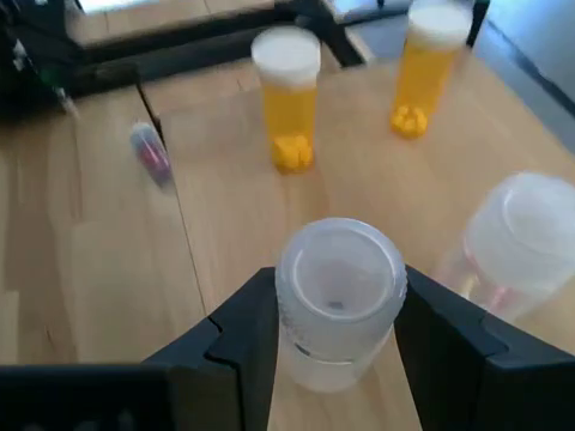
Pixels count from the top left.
[request] which of the shelf at (234, 240) and the small pink bottle at (150, 153) does the camera see from farther away
[reply] The small pink bottle, I'd say.
[request] How much more remote from the camera is the counter at (6, 240) than the pink-tinted bottle at (528, 244), in mm?
[reply] 248 mm, approximately.
[request] distance the shelf at (234, 240) and the pink-tinted bottle at (528, 244)
Answer in mm.
[reply] Roughly 115 mm.
[request] What depth would a depth sensor at the camera report for the spot at pixel (433, 338), in mm?
[reply] The spot at pixel (433, 338) sits about 74 mm away.
